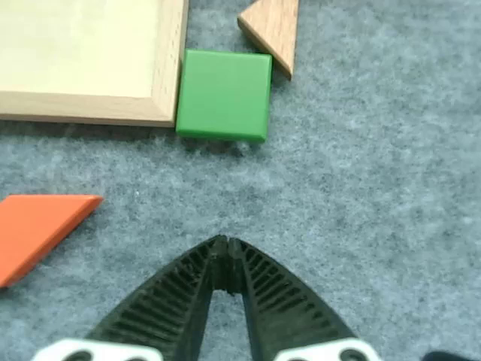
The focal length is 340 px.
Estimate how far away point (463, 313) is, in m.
0.130
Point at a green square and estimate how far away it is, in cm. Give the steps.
Location: (225, 94)
Edges: (179, 92), (269, 99)
Span in the image = √((269 − 179)² + (99 − 92)²) = 90 px
True span ≈ 3.5 cm
Distance from the camera = focal length × true span / span in the image = 340 × 3.5 / 90 = 13.2 cm
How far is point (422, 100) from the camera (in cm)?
14.3
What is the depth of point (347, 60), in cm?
14.6
